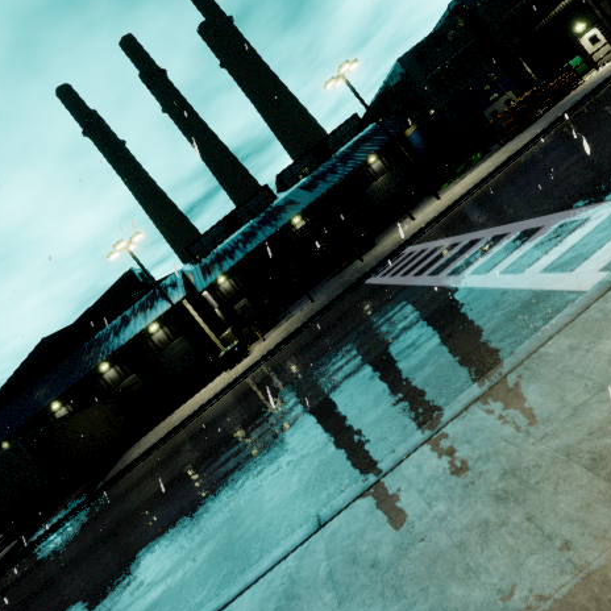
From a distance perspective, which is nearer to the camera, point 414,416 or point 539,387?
point 539,387

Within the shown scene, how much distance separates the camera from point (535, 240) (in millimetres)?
9926

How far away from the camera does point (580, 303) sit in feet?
19.3

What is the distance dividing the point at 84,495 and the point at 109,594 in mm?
15071

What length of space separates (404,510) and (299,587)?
4.78 ft

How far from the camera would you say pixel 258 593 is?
5276mm

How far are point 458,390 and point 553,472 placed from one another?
108 inches

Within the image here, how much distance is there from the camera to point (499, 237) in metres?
12.0

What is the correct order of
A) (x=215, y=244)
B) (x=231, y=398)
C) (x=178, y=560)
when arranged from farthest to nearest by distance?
(x=215, y=244), (x=231, y=398), (x=178, y=560)

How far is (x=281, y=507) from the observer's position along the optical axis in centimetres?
731

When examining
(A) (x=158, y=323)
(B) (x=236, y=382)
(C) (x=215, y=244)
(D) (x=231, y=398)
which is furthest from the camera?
(C) (x=215, y=244)

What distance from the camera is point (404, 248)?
68.9 ft

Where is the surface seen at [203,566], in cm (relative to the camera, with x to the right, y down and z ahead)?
(-177, 443, 738)

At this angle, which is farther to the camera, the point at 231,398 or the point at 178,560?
the point at 231,398

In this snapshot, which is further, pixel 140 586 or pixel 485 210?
pixel 485 210

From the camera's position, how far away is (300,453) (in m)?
8.65

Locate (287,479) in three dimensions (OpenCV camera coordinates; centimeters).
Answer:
(-36, 321, 804)

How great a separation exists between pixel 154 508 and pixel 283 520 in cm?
713

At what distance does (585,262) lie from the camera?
292 inches

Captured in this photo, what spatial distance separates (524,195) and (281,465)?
11553 mm

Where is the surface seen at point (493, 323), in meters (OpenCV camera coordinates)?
(3.33, 0.29, 7.82)

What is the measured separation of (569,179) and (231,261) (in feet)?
88.0

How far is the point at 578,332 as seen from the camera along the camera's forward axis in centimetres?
540
